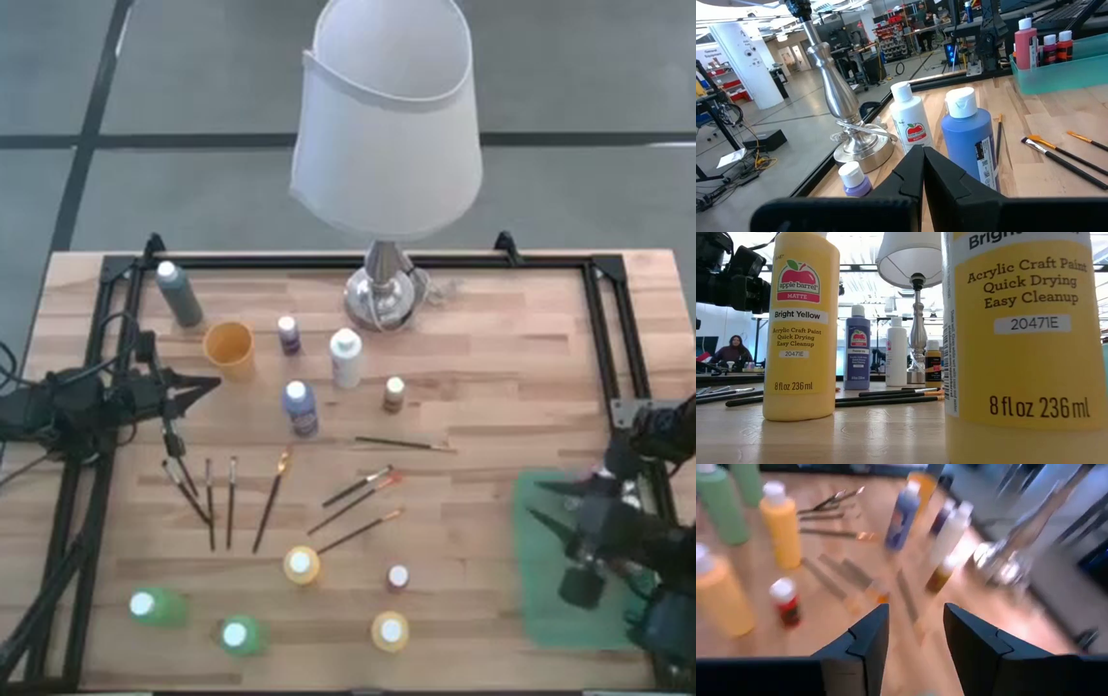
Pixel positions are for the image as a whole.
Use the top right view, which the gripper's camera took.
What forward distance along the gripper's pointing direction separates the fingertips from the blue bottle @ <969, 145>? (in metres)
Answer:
roughly 0.092 m
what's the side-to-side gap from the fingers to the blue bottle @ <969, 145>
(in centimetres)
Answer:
right 5.6 cm
